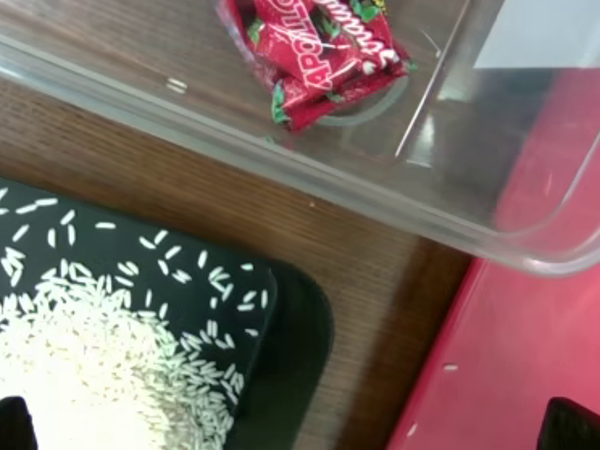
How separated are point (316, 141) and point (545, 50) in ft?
0.257

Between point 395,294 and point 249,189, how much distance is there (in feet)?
0.245

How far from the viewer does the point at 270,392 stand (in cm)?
20.7

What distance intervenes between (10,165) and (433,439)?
20.2cm

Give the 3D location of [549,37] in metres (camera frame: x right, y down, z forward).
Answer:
(0.068, -0.051, 0.145)

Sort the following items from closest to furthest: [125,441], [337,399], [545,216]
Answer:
[545,216], [125,441], [337,399]

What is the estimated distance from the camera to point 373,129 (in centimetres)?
19.4

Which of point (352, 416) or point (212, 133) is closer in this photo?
point (212, 133)

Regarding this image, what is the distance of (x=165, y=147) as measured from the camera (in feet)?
0.594

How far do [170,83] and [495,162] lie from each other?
0.418 ft

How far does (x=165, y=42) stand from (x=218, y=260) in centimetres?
7.7

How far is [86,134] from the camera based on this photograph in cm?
17.4

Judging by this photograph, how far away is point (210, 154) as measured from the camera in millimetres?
90

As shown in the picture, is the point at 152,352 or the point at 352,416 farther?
the point at 352,416

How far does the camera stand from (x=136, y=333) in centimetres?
18.8

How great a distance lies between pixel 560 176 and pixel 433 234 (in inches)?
1.58

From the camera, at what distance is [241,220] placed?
193mm

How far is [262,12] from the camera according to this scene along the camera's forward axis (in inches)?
6.07

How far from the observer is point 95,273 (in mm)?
181

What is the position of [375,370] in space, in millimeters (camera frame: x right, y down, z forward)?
(32, 61, 219)

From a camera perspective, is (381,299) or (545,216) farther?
(381,299)

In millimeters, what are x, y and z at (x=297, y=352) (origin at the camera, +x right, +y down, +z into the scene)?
(-1, 51, 206)

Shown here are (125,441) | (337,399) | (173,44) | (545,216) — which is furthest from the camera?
(337,399)
